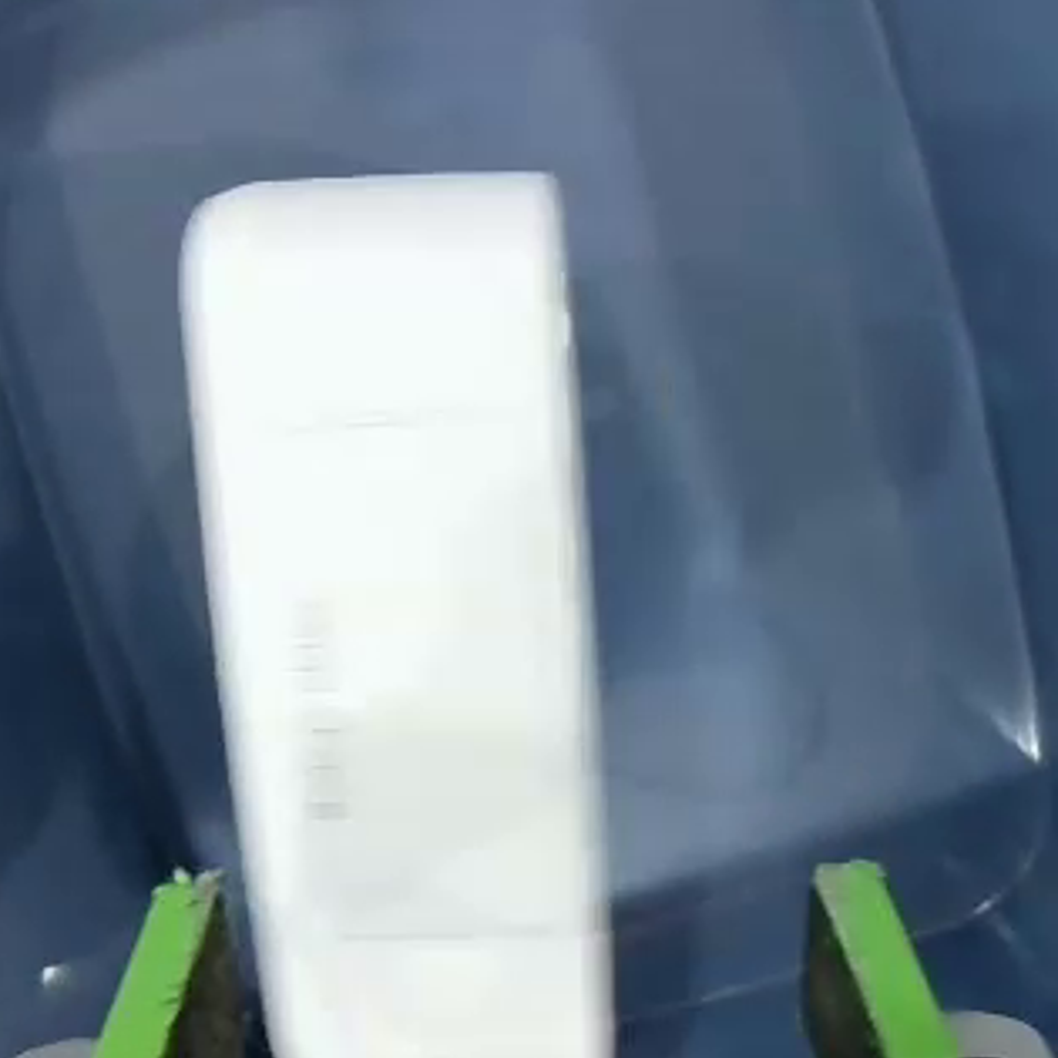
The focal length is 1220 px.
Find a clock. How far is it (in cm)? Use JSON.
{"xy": [401, 633], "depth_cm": 16.4}
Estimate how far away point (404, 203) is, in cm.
15.6
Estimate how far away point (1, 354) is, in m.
0.229
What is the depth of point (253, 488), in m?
0.161
